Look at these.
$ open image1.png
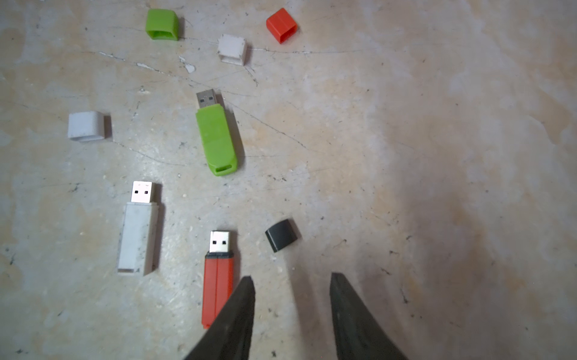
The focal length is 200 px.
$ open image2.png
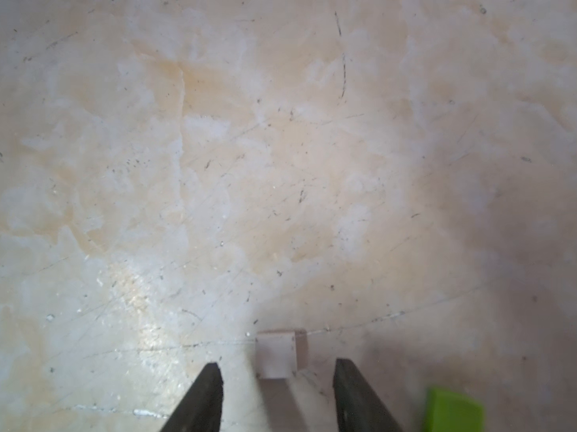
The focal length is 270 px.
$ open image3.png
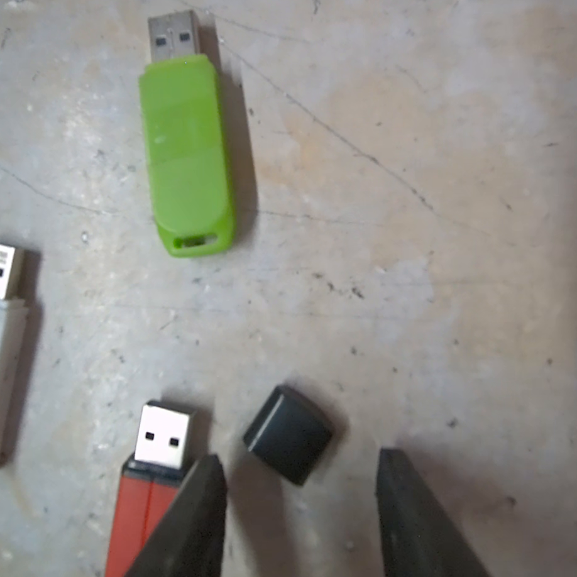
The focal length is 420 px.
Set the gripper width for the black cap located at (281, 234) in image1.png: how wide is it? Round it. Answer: ~0.02 m
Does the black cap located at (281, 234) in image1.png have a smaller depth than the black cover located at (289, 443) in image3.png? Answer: No
